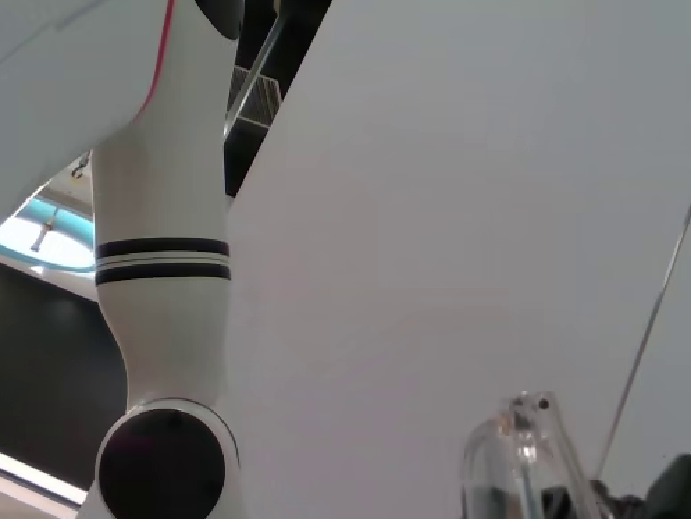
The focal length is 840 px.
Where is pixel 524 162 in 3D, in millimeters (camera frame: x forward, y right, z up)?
(757, 160, 87)

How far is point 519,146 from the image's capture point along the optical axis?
760 millimetres

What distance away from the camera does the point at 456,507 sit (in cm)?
68.4

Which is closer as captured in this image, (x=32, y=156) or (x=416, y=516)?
(x=32, y=156)

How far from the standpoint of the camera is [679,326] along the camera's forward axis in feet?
2.33

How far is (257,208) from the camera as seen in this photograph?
0.76 metres

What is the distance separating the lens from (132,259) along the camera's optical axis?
0.41 m

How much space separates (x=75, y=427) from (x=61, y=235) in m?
1.43

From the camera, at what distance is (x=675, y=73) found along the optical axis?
0.77 m

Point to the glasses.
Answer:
[533, 516]

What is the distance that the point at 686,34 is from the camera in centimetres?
77.6

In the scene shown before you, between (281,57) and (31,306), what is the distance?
2.67m

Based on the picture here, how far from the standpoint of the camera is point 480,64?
780 mm

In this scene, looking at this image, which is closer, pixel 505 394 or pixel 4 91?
pixel 4 91

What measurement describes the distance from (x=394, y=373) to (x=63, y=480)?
14.958ft

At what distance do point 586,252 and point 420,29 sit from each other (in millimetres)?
255

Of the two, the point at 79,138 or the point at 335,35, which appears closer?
the point at 79,138

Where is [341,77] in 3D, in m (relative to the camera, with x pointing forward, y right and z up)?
(0.785, -0.004, 0.169)
